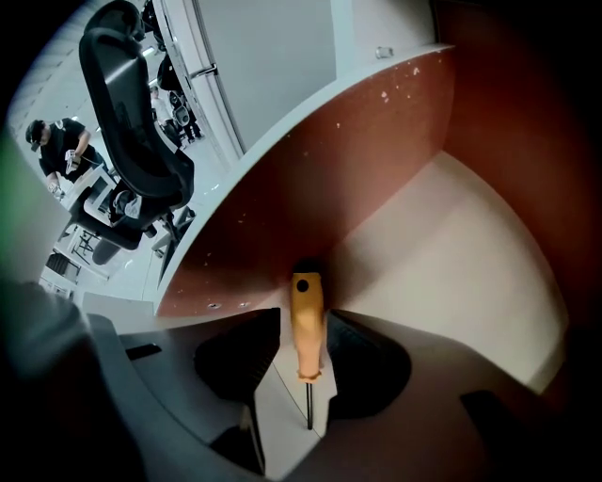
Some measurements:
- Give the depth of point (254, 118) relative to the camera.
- 0.304 meters.
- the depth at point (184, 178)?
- 0.440 meters.
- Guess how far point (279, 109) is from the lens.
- 0.318 meters.
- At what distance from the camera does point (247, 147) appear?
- 0.356 meters.
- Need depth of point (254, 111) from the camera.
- 0.290 meters.
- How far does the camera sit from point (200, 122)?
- 0.534 meters.
